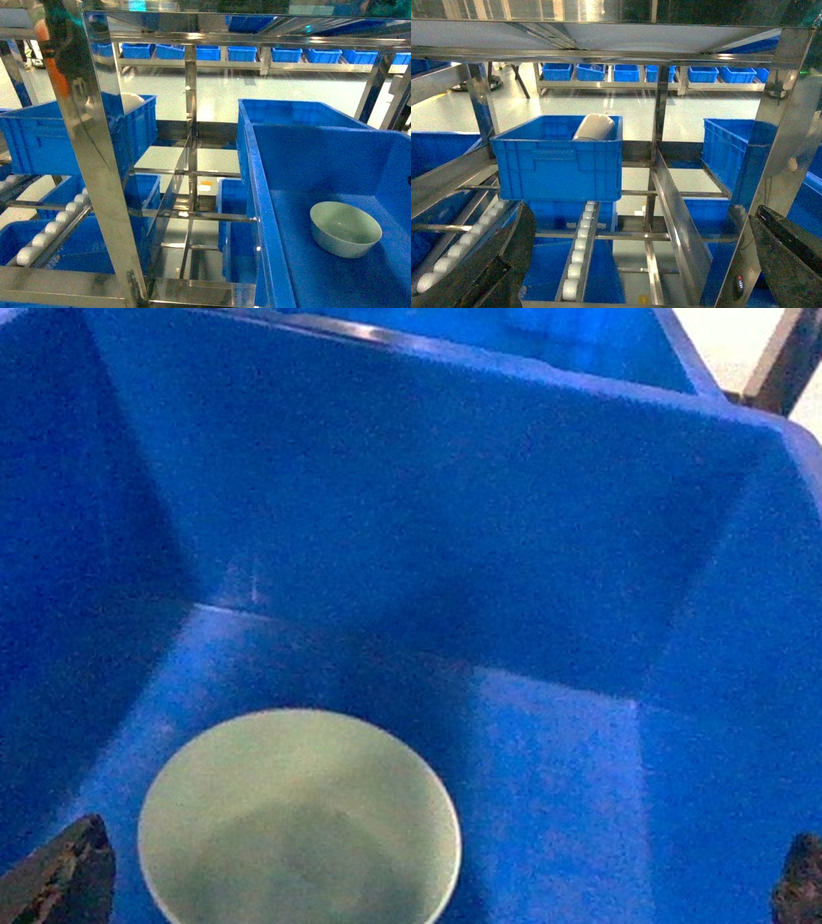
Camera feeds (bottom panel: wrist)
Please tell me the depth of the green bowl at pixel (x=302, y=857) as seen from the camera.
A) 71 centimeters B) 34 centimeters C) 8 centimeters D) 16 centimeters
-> B) 34 centimeters
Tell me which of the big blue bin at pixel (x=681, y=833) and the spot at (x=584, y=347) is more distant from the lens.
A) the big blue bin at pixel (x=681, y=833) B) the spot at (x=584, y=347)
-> B) the spot at (x=584, y=347)
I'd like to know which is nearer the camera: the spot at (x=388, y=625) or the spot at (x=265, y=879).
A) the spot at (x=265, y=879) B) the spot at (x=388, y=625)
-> A) the spot at (x=265, y=879)
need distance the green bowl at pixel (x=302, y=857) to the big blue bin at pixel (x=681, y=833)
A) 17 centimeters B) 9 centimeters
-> A) 17 centimeters
